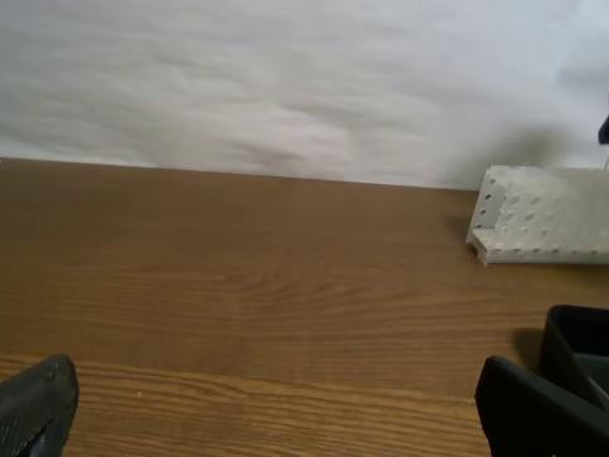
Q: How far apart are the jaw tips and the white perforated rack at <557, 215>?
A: The fingertips are 44.1 cm from the white perforated rack at <557, 215>.
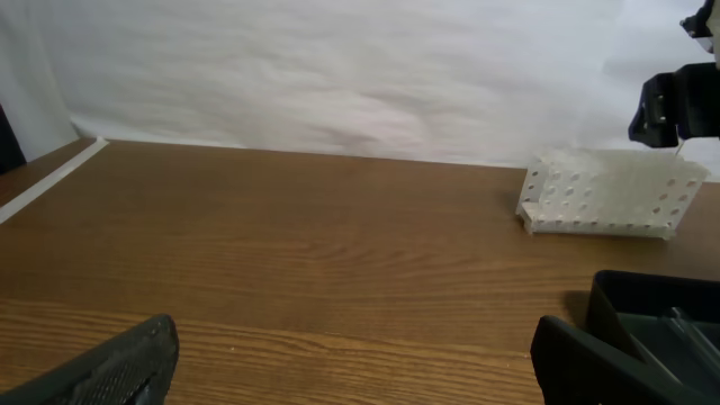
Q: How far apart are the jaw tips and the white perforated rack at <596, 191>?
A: The fingertips are 43.8 cm from the white perforated rack at <596, 191>.
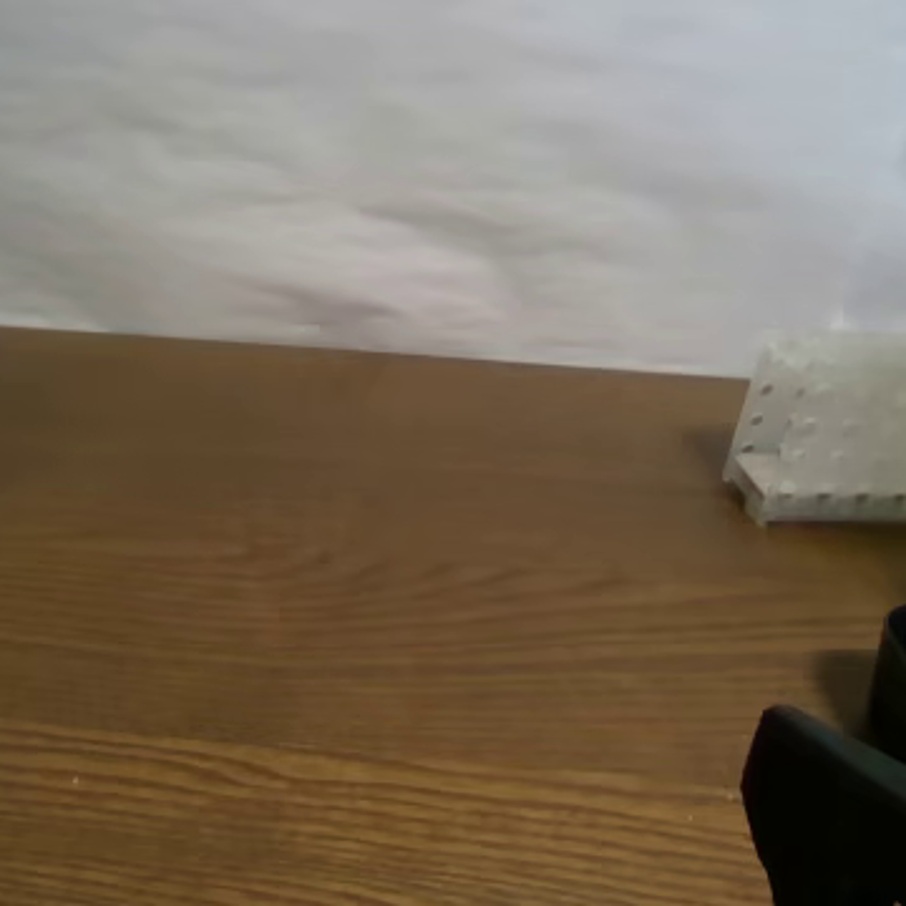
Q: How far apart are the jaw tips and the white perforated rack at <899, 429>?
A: The fingertips are 44.0 cm from the white perforated rack at <899, 429>.
